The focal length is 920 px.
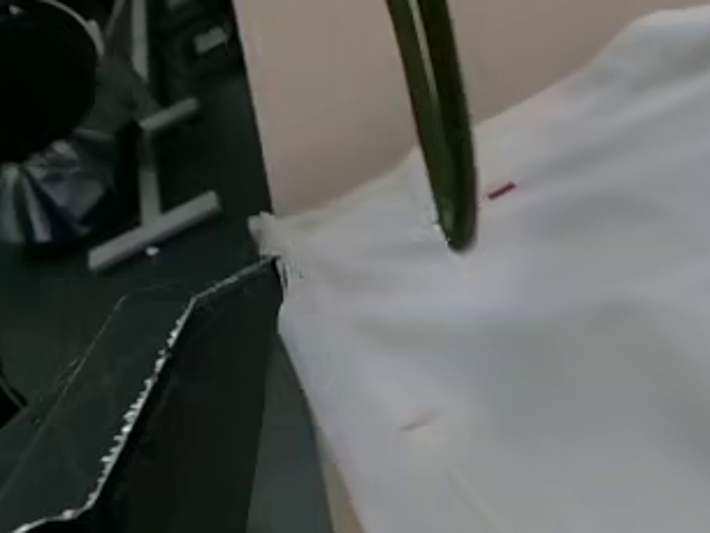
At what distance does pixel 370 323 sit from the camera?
362 mm

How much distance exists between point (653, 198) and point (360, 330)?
12.4 centimetres

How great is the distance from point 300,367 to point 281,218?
4.03 inches

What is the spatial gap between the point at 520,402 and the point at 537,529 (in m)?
0.049

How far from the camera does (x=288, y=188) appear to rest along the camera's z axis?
18.20 inches

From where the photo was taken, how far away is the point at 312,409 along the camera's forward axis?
346 millimetres

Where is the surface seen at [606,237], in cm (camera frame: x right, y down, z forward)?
(9.5, -1.1, 33.8)

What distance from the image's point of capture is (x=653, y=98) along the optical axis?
1.249ft

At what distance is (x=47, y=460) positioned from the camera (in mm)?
64

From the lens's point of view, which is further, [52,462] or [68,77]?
[68,77]

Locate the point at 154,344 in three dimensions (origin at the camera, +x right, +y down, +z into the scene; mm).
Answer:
(-15, 6, 73)

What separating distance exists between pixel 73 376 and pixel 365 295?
0.305 meters

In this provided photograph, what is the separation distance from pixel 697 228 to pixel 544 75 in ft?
0.477

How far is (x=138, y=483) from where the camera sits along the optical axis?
0.209ft

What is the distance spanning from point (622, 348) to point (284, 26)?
14.72 inches

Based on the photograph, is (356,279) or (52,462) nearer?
(52,462)

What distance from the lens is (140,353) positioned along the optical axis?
72 mm

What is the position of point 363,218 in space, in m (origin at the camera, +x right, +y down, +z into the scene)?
(0.004, -0.022, 0.413)

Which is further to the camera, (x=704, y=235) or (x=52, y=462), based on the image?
(x=704, y=235)

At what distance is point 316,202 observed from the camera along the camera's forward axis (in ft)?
1.451

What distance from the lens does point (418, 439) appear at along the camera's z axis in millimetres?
312
